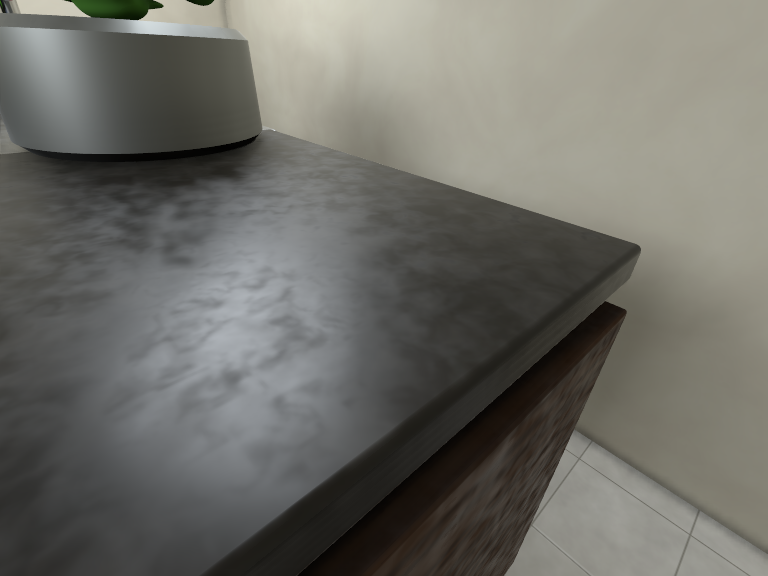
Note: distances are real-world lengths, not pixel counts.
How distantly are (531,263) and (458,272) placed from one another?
0.320 ft

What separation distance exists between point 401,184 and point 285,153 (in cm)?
33.5

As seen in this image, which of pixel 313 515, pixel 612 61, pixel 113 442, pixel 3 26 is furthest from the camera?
pixel 612 61

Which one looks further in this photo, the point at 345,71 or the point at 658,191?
the point at 345,71

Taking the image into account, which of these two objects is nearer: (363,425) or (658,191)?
(363,425)

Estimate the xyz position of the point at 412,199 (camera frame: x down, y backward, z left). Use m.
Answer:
(-0.149, -0.648, -0.048)

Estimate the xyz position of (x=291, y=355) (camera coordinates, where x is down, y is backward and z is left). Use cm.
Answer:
(5.4, -30.7, 7.4)

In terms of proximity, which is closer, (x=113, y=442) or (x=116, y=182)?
(x=113, y=442)

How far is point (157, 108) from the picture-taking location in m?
0.74

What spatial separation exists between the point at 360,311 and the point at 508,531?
0.51m

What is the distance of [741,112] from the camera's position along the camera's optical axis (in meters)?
0.77

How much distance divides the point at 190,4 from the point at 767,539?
303.1 cm

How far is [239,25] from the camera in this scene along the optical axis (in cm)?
201.7

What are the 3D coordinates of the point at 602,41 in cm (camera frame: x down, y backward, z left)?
(-57.5, -89.5, -51.0)

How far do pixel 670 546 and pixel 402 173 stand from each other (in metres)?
1.18

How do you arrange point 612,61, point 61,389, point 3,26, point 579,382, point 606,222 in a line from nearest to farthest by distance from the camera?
point 61,389 < point 579,382 < point 3,26 < point 612,61 < point 606,222

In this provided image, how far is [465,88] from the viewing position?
3.902 feet

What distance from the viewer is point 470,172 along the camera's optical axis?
50.24 inches

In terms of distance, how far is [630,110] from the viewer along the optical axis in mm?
900

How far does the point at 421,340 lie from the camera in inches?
12.99

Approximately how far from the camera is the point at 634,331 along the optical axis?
1.06 metres

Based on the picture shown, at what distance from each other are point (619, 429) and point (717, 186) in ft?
2.45

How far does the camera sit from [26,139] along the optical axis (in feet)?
2.45
